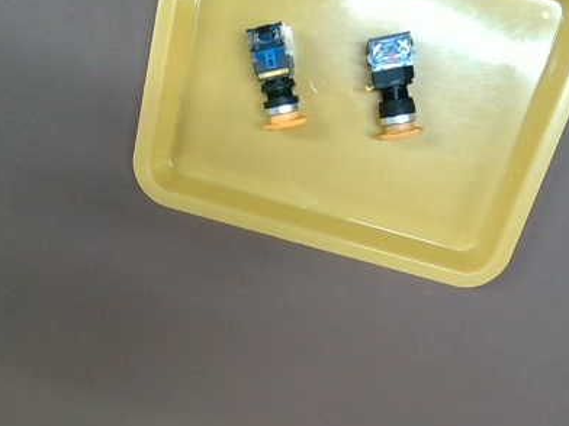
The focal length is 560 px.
What is the direct line distance between the surface at 478,200 and the surface at 140,183? I need it in cm. Tell me briefly.
=> My estimate is 29.3 cm.
Please estimate how far the surface at 457,234 lies from the surface at 436,349. I need it in cm. Tell me briefly.
=> Somewhere around 11.6 cm.
Quick one: depth of the surface at 28,319? I need it in cm. Tell me briefly.
=> About 57.0 cm from the camera.
Tell me the distance from the viewpoint to the surface at 140,183. I need it in cm. Tell me briefly.
=> That's 49.2 cm.
Let me know the depth of the surface at 542,357. I need it in cm. Tell me briefly.
=> 51.2 cm or so.
Estimate the real-world distance between the surface at 542,357 and the surface at 166,31. I need it in cm. Tell me briefly.
=> I'd say 43.9 cm.
What is the distance between the camera and the surface at 166,31? I need it in cm. Tell me briefly.
=> Its depth is about 45.6 cm.
